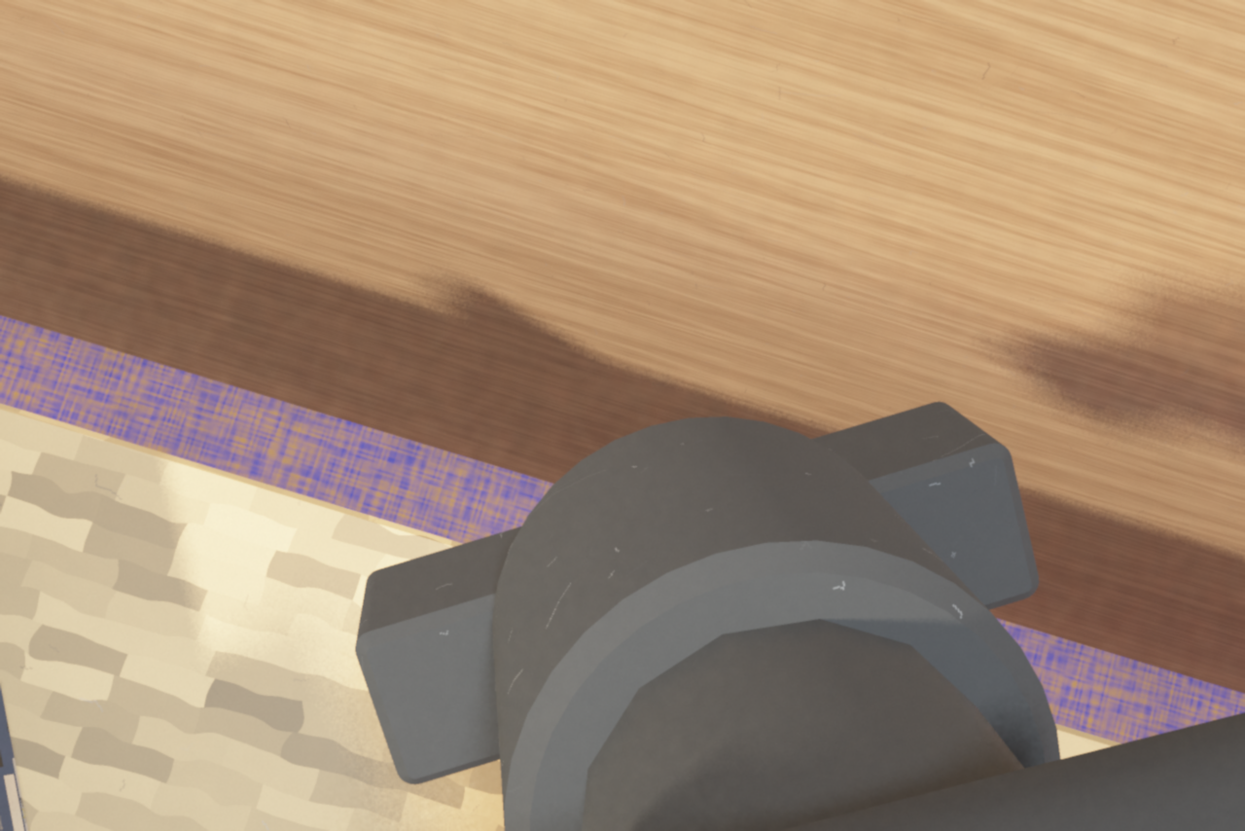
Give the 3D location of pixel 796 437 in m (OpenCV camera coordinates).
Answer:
(0.027, 0.003, 0.249)

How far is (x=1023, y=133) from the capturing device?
386mm

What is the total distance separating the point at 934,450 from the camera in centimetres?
26.8

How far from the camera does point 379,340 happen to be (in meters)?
0.890

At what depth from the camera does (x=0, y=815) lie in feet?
1.554

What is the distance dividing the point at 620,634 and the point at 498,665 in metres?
0.048

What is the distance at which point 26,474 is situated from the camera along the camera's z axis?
0.515 m

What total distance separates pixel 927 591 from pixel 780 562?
19 mm

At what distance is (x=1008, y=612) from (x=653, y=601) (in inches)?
42.45

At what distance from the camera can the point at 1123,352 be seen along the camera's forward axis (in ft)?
1.725

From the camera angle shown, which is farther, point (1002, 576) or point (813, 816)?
point (1002, 576)

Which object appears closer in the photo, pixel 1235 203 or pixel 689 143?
pixel 1235 203

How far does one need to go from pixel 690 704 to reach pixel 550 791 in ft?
0.082

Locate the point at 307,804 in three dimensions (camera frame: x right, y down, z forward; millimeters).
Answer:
(-100, 124, 503)

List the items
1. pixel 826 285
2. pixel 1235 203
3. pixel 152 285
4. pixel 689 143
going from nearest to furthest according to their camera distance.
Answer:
pixel 1235 203 < pixel 689 143 < pixel 826 285 < pixel 152 285

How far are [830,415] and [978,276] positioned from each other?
0.251m

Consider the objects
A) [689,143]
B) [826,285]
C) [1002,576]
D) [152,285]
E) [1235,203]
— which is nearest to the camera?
[1002,576]

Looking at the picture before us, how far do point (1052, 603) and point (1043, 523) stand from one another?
0.931ft

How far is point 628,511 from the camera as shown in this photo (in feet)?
0.710

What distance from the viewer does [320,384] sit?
1.118 m

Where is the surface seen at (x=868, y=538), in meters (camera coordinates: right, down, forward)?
(0.030, 0.015, 0.195)

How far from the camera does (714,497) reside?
0.210m

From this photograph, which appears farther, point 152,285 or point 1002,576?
point 152,285
